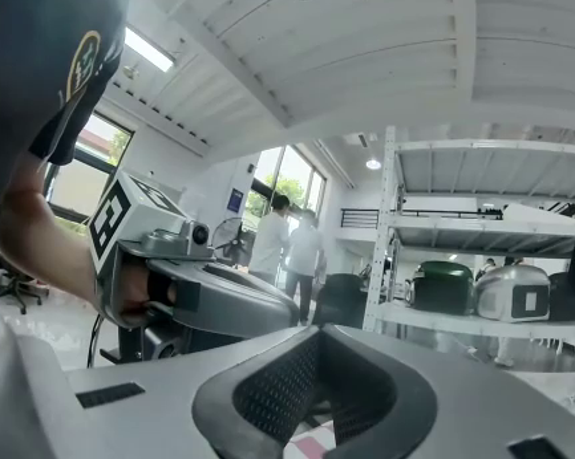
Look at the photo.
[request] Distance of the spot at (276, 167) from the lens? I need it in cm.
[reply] Approximately 502.7 centimetres
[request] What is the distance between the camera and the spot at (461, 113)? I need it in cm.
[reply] Approximately 115.6 centimetres
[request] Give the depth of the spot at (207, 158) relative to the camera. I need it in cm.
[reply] Approximately 345.4 centimetres
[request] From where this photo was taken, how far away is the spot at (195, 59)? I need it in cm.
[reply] Approximately 167.0 centimetres
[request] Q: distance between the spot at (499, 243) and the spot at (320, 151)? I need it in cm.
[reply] Approximately 515.8 centimetres
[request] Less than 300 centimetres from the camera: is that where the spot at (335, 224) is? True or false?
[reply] False
